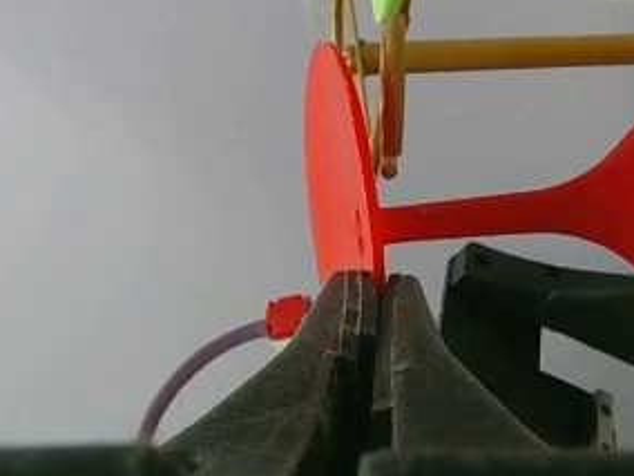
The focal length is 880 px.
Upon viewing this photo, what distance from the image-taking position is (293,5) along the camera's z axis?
2.405ft

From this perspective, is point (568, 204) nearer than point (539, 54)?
Yes

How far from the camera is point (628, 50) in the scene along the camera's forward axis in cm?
27.0

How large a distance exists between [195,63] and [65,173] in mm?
142

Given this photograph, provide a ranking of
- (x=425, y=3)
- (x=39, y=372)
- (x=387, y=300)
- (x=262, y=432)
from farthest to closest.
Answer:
(x=39, y=372)
(x=425, y=3)
(x=387, y=300)
(x=262, y=432)

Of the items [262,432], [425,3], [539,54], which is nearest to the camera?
[262,432]

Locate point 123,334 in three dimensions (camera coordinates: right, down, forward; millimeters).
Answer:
(-166, 82, 793)

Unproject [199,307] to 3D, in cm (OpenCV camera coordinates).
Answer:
(-10.1, 5.9, 78.9)

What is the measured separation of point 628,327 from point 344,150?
25.6 centimetres

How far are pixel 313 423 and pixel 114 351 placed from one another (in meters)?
0.737

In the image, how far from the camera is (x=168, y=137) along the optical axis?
75.4 centimetres

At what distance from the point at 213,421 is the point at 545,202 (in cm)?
10.4

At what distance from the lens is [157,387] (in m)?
0.806

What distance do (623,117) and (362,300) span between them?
70.0 cm

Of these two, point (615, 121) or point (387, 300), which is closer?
point (387, 300)

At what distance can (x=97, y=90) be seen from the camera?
0.744m

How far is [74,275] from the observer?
0.779m

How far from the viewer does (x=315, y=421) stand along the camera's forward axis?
8.6 centimetres

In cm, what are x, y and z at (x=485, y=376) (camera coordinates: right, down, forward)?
(7.3, 5.9, 37.5)

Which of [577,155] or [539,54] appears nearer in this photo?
[539,54]

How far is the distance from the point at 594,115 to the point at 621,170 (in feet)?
2.051

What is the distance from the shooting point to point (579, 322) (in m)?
0.382

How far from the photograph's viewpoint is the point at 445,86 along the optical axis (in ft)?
2.470
